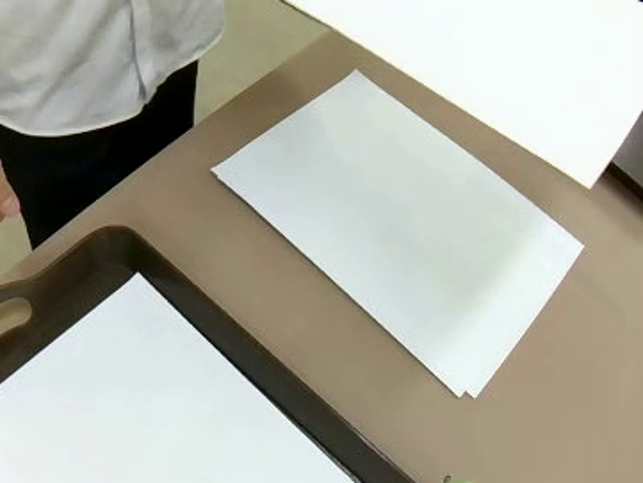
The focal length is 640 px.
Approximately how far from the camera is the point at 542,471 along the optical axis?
482 mm

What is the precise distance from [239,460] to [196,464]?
0.104ft

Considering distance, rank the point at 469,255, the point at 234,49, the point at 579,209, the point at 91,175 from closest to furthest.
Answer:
the point at 469,255 < the point at 579,209 < the point at 91,175 < the point at 234,49

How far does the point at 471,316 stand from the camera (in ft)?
1.790

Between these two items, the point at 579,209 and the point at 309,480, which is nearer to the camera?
the point at 309,480

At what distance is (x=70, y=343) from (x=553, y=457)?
40.4 cm

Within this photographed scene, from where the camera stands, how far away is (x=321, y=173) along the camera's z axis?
0.598m

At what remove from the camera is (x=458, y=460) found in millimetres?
476

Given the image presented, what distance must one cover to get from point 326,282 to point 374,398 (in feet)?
0.350

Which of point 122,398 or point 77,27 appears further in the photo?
point 77,27

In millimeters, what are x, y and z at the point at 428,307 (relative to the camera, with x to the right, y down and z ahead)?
(92, 54, 542)

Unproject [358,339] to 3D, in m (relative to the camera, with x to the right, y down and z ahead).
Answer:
(0.031, 0.078, 0.516)

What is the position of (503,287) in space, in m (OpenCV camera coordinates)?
(0.165, 0.038, 0.567)

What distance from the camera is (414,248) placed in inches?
22.48

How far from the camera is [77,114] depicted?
607mm

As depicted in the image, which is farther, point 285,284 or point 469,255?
point 469,255

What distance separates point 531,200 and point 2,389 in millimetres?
518

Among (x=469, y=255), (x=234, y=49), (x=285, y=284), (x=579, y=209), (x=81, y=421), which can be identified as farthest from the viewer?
(x=234, y=49)

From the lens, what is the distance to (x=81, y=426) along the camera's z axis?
43.5 centimetres

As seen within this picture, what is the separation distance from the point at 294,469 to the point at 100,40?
42.2 cm

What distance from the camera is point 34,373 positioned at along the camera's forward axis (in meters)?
0.450

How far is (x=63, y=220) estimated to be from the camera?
75.5 cm

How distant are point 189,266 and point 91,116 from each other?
8.50 inches
